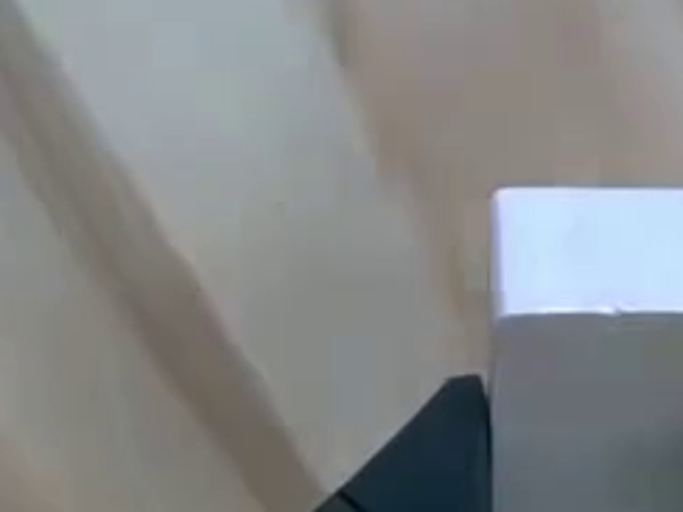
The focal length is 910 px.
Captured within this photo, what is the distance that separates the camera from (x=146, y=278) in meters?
0.157

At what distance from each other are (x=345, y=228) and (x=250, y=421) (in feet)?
0.125

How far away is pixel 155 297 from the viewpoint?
0.158m

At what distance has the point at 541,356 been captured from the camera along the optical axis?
0.286 ft

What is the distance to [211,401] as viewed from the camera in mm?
160

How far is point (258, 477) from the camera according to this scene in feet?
0.533

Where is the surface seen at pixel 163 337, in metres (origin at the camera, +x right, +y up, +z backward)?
(-0.028, -0.013, -0.159)

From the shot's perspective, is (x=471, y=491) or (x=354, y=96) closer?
(x=471, y=491)

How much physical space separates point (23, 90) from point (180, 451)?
6.4cm

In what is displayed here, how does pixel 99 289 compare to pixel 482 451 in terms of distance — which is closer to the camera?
pixel 482 451

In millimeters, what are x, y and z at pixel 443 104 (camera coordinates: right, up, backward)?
(16, 23, -138)

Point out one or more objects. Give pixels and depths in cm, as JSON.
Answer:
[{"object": "tan block", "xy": [636, 359], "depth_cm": 8.6}]

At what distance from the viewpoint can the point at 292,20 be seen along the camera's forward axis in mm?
140

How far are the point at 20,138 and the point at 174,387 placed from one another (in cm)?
4.7

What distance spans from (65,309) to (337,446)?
0.050 meters

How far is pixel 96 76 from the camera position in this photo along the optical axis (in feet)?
0.491

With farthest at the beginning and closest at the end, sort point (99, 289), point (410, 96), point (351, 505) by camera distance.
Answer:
point (99, 289), point (410, 96), point (351, 505)

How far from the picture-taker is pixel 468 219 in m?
0.142
